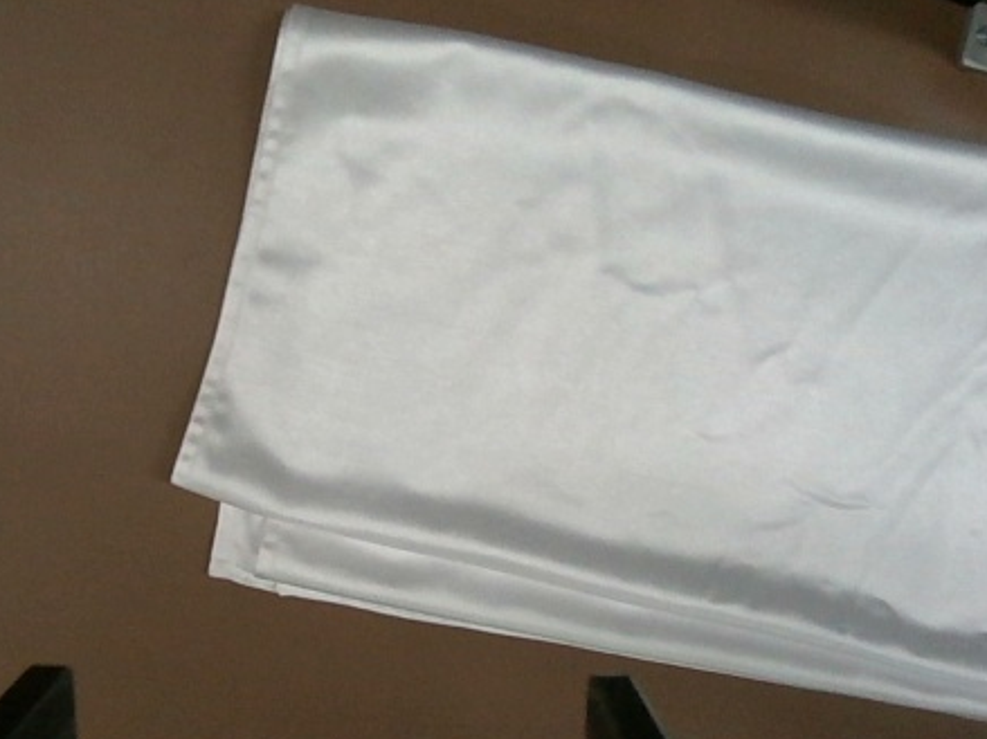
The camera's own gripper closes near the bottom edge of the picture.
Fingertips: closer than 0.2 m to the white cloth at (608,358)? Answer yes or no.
No

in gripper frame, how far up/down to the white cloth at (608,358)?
Up: 0.045 m

